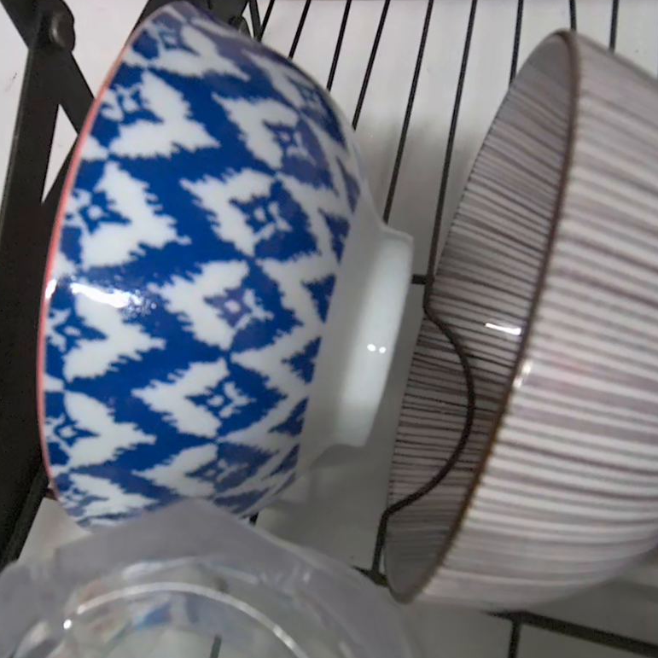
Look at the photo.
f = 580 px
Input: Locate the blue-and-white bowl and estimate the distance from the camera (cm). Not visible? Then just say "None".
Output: [208, 270], 9.4 cm
